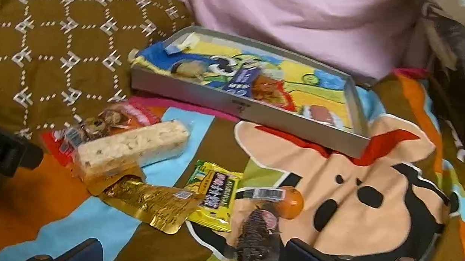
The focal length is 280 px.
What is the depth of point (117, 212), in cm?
24.0
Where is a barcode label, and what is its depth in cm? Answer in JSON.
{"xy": [264, 193], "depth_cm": 28.8}
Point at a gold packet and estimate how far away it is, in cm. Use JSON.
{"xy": [164, 208], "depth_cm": 23.6}
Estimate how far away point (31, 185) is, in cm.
21.9
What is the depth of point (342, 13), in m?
0.478
